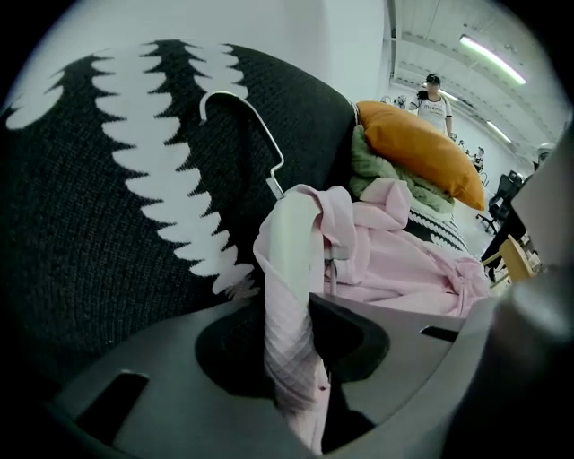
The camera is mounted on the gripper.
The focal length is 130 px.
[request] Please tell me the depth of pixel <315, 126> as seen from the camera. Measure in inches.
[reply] 7.8in from the camera.
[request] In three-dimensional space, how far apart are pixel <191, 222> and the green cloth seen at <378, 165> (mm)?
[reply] The distance is about 417mm.
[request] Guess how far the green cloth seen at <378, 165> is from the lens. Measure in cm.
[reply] I'd say 30.6cm.
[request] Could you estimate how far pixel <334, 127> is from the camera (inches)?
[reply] 9.9in.
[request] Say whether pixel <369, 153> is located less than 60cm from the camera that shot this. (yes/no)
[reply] Yes.
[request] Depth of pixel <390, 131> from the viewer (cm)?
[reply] Looks like 24.5cm.
